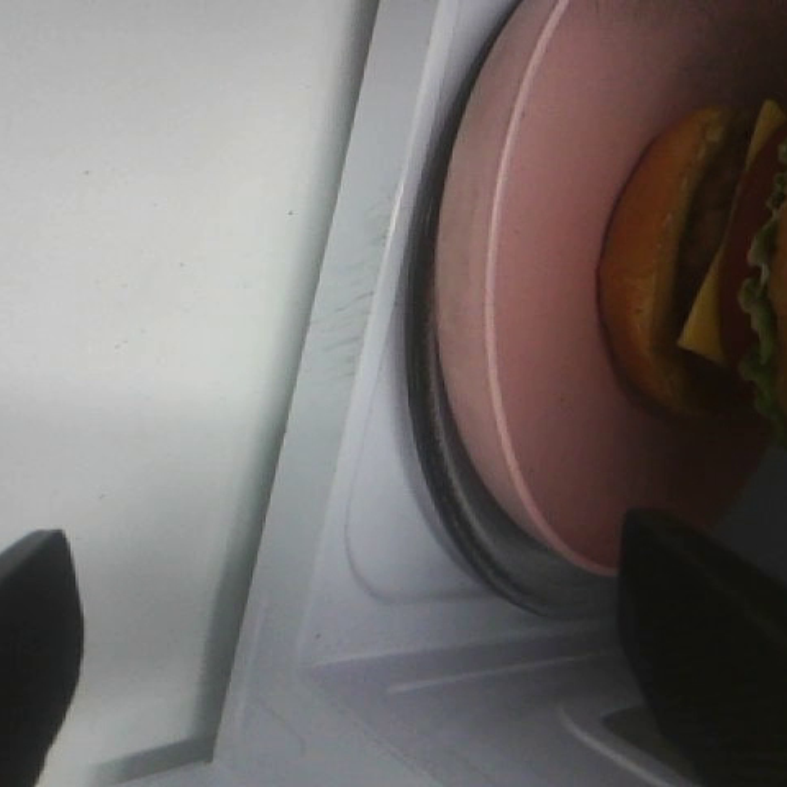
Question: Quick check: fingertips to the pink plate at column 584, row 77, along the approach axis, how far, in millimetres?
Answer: 162mm

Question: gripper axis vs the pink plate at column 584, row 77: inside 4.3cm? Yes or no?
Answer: No

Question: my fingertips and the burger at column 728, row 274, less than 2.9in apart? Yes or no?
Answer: No

